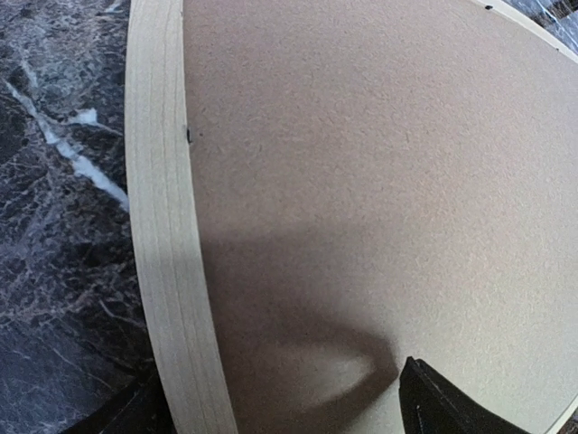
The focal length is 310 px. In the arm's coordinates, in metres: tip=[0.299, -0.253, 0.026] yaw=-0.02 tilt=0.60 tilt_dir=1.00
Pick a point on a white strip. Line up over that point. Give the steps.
White strip: at (83, 166)
Spot straight below the gripper: (286, 380)
Error right in the picture ≈ -0.068 m
Error up in the picture ≈ 0.074 m
Picture right, in the arm's axes = (cos(yaw), sin(yaw)) = (cos(-0.02), sin(-0.02)) = (1.000, -0.020)
Picture up, in the arm's axes = (-sin(yaw), cos(yaw)) = (0.020, 1.000)
Move = error right · picture right + error up · picture up = -0.068 · (1.000, -0.020) + 0.074 · (0.020, 1.000) = (-0.067, 0.075) m
Target = tip + move = (0.299, -0.253) + (-0.067, 0.075) = (0.232, -0.178) m
Distance to move = √((-0.067)² + 0.075²) = 0.101 m
Lined up before moving (within 0.02 m)? 0.101 ≥ 0.02, so no
